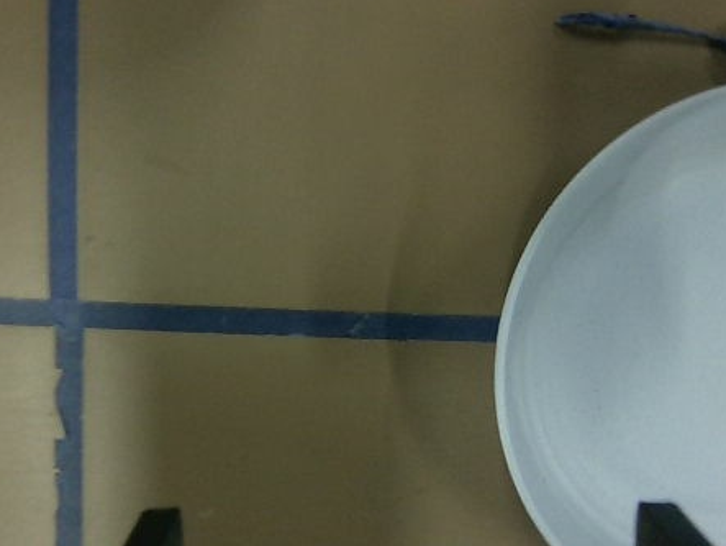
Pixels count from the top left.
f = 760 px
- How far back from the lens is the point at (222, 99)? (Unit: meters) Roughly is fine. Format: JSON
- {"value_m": 0.26}
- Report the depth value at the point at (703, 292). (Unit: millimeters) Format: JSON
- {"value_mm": 287}
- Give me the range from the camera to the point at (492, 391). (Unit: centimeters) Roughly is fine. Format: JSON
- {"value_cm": 29}
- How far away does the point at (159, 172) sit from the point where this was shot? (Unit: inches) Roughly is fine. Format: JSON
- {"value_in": 10}
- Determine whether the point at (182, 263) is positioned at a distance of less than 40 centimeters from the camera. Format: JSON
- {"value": true}
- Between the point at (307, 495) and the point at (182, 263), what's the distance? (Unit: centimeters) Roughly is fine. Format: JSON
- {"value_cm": 10}
